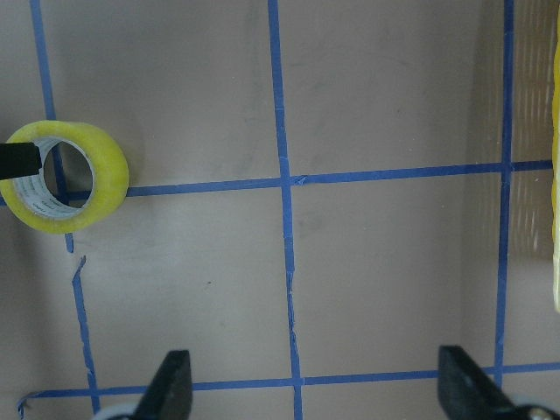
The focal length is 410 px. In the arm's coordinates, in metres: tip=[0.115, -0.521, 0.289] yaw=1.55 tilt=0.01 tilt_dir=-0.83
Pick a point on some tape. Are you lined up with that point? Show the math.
Tape: pixel (28, 197)
Going straight down, the gripper lands at: (296, 234)
Offset right in the image ~ -0.271 m
Offset up in the image ~ 0.049 m
Image right, in the arm's axes = (cos(yaw), sin(yaw)) = (cos(1.55), sin(1.55)) = (0.021, 1.000)
Image up, in the arm's axes = (-sin(yaw), cos(yaw)) = (-1.000, 0.021)
Move = offset right * image right + offset up * image up = -0.271 * (0.021, 1.000) + 0.049 * (-1.000, 0.021) = (-0.055, -0.270) m
Target = tip + move = (0.115, -0.521) + (-0.055, -0.270) = (0.060, -0.791) m
Distance to move = sqrt((-0.055)**2 + (-0.270)**2) = 0.276 m
Lined up (within 0.02 m)? 0.276 >= 0.02, so no
